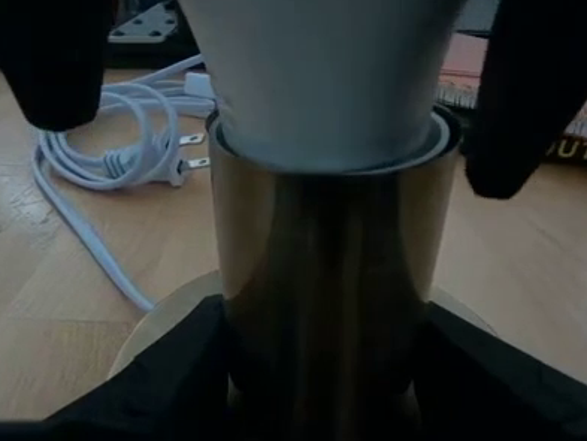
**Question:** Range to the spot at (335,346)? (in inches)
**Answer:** 3.0 in or so.

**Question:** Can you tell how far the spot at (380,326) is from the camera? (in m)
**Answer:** Approximately 0.077 m.

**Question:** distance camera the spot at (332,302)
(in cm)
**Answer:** The camera is 7.3 cm from the spot at (332,302).

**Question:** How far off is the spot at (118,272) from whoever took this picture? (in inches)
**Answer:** It's about 6.3 in away.

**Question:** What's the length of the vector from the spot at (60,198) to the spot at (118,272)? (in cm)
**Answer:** Close to 6.0 cm.

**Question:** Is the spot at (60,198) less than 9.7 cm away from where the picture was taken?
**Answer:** No.

